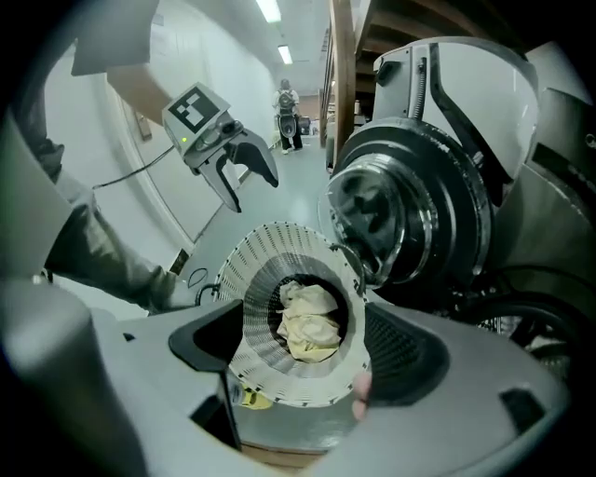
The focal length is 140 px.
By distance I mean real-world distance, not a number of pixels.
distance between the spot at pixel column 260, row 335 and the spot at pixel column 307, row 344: 6 inches
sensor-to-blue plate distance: not in this picture
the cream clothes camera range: 17 inches
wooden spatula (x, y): not in the image
